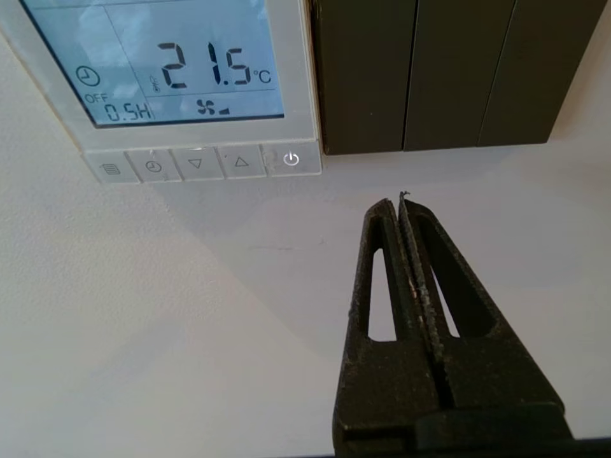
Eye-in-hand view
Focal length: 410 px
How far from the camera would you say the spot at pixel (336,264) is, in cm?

21.3

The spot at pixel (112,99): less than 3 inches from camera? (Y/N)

N

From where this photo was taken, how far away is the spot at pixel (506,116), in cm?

13.4

